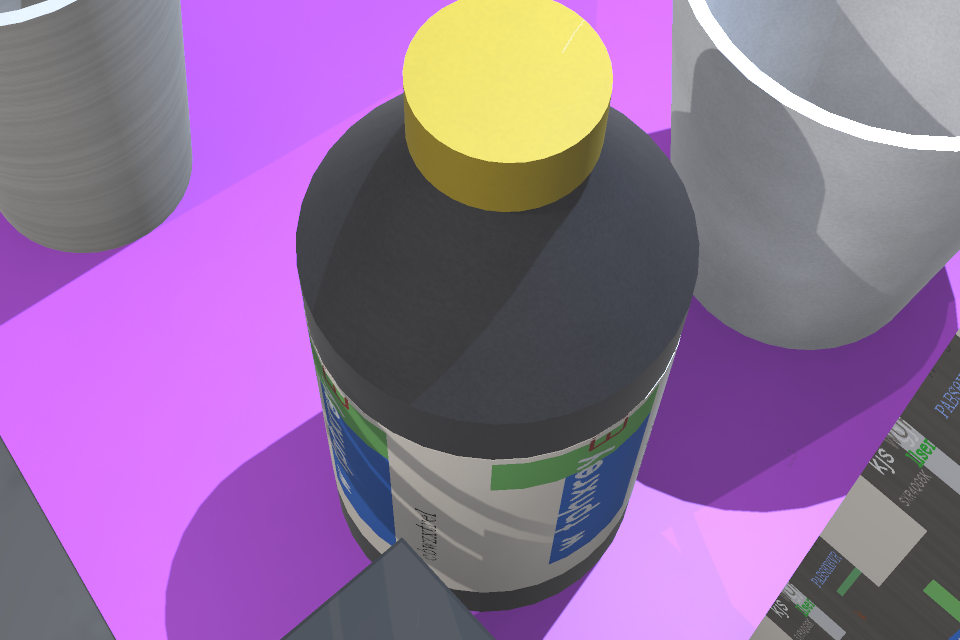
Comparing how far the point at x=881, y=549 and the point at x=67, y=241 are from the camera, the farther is the point at x=67, y=241.
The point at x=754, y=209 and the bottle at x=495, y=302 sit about 9.7 cm from each other.
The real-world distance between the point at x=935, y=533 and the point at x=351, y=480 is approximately 11.8 cm.
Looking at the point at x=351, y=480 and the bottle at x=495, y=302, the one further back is the point at x=351, y=480.
